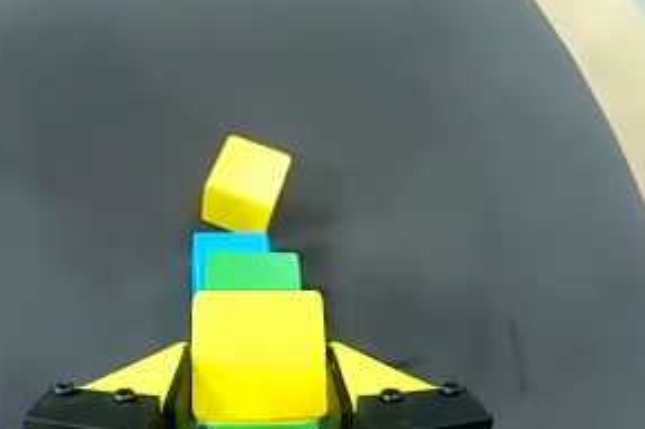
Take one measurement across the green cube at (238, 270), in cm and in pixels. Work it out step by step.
Actual size ≈ 2.9 cm
Opposite edges: (206, 270), (297, 270)
Size in the image = 297 − 206 = 91 px
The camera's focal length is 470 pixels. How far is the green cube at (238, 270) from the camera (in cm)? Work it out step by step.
Depth = focal length × actual size ÷ size in the image = 470 × 2.9 ÷ 91 = 15.0 cm
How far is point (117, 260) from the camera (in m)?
0.198
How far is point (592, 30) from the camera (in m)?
2.055
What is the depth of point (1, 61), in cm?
24.7
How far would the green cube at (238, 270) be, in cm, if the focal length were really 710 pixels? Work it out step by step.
Depth = focal length × actual size ÷ size in the image = 710 × 2.9 ÷ 91 = 22.6 cm
